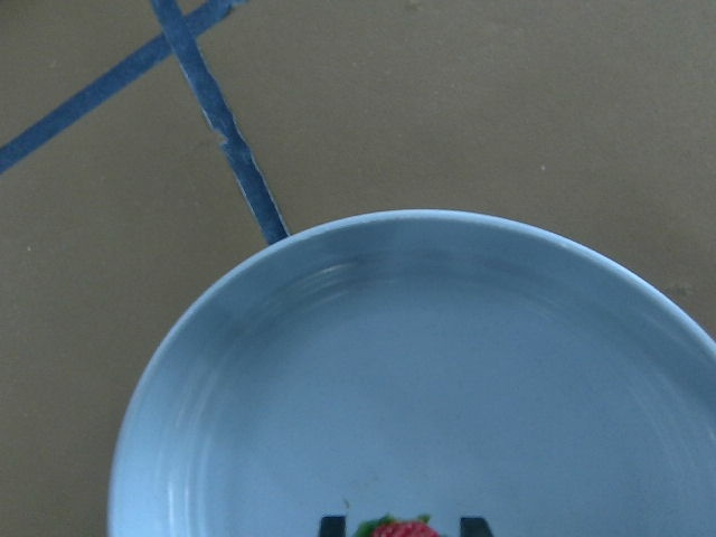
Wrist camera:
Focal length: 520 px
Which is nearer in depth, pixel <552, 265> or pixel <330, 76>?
pixel <552, 265>
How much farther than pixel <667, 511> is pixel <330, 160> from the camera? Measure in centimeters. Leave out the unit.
3.4
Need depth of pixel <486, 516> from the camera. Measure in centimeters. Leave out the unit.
16.2
